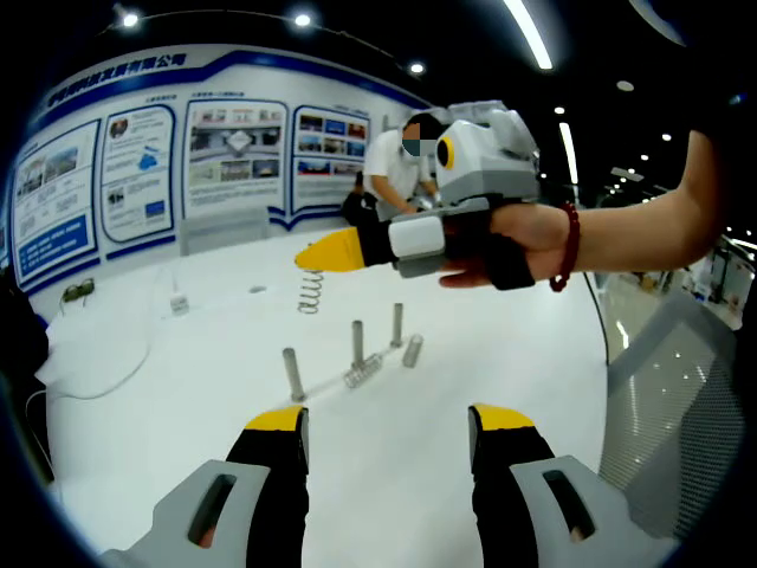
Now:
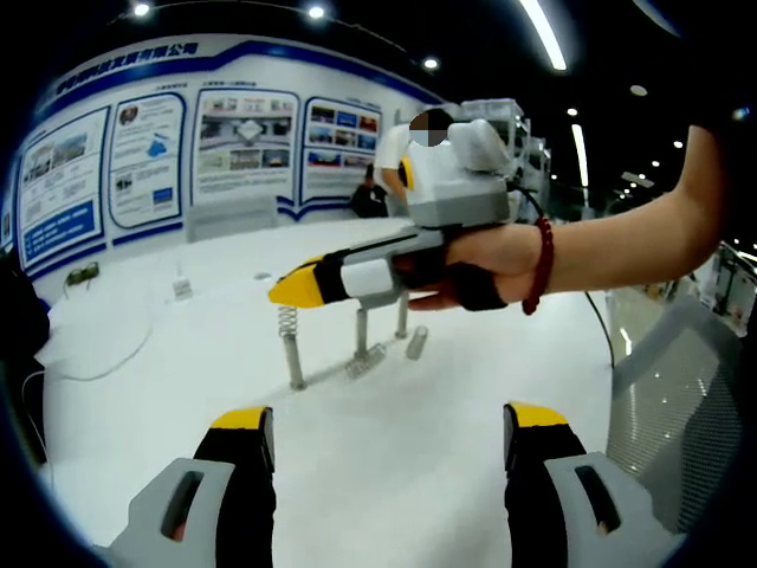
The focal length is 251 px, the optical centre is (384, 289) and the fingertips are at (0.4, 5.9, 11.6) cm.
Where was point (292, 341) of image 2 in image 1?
[291, 355]
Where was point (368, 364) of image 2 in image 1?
[366, 373]
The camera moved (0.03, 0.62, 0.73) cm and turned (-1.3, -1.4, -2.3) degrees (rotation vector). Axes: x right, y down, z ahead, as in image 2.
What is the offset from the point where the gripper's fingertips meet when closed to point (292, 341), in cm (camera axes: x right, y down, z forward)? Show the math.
Same point in image 1: (291, 355)
Lens distortion: small
Corrected for the turn = (291, 355) rotated by (1.3, 1.4, 2.3) degrees = (296, 345)
Shift in x = 296 − 292 = 4 px, too small to triangulate
Depth by eye ≈ 19.7 cm
Right of the camera ≈ -7.6 cm
Down from the camera ≈ 4.3 cm
Offset = (right, down, depth) − fingertips = (-7.6, 4.3, 19.7) − (0.4, 5.9, 11.6) = (-8.0, -1.6, 8.1) cm
If I closed now, would that point be between the fingertips? no
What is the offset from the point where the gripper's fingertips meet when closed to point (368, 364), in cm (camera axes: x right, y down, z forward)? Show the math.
Same point in image 1: (366, 373)
Lens distortion: small
Corrected for the turn = (366, 373) rotated by (1.3, 1.4, 2.3) degrees = (369, 366)
Shift in y = 366 − 364 = 2 px, too small to triangulate
Depth by eye ≈ 25.9 cm
Right of the camera ≈ -1.7 cm
Down from the camera ≈ 7.9 cm
Offset = (right, down, depth) − fingertips = (-1.7, 7.9, 25.9) − (0.4, 5.9, 11.6) = (-2.1, 2.0, 14.3) cm
If I closed now, would that point be between the fingertips? no
